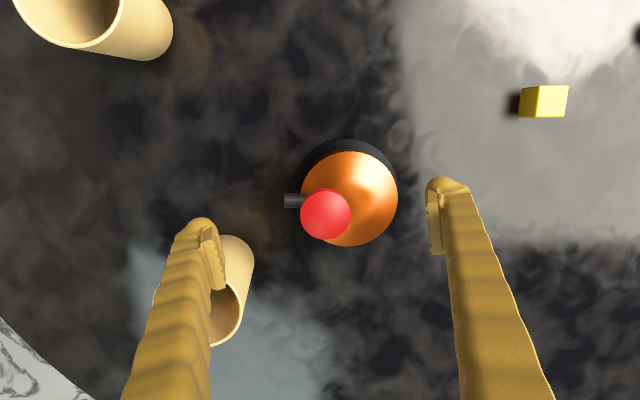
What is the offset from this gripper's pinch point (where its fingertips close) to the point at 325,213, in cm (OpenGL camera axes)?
(0.2, 0.8, 0.4)

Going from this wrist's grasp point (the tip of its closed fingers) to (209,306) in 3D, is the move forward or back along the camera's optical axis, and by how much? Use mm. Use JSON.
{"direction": "back", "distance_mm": 65}

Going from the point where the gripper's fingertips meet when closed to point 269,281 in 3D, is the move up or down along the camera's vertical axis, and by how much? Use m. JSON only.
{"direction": "down", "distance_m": 0.070}

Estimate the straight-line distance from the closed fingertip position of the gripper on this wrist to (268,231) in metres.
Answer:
0.124

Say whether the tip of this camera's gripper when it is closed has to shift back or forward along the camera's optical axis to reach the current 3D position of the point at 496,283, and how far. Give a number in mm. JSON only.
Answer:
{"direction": "back", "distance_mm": 126}

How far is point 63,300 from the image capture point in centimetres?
35.7

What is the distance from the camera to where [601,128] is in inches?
12.78

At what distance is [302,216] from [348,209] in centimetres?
3.3

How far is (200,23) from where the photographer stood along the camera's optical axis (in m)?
0.295

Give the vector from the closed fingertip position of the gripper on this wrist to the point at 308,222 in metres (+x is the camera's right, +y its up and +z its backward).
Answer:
(-0.010, 0.001, 0.000)

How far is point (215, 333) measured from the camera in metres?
0.280

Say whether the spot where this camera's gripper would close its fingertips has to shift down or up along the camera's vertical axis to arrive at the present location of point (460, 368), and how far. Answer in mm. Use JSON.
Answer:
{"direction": "down", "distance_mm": 27}

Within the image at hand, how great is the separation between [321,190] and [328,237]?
0.034 metres

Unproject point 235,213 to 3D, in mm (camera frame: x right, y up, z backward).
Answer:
(-86, -14, -338)

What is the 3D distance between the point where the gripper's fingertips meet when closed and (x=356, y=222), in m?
0.053

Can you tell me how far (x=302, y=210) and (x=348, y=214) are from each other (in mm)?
33

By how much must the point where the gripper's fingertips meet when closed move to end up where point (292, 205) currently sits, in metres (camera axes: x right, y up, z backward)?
(-0.024, 0.013, -0.033)

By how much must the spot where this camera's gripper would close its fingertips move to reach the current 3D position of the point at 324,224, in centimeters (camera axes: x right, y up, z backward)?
(0.2, 0.0, 0.1)

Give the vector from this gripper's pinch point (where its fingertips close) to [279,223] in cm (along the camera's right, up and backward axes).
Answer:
(-4.3, -0.7, -10.8)

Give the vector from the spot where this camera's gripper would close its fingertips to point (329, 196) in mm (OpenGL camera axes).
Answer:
(5, 19, 3)
